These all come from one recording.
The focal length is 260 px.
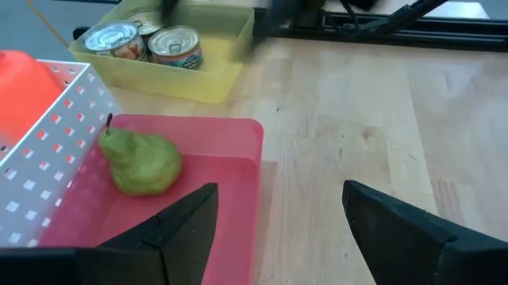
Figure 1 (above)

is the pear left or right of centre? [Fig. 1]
left
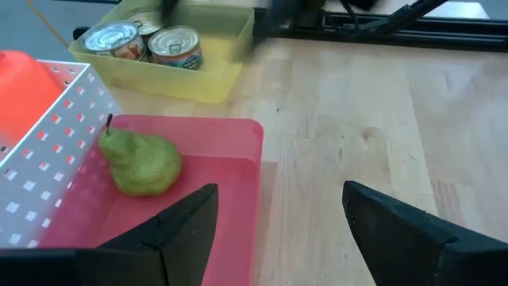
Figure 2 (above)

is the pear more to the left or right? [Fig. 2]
left
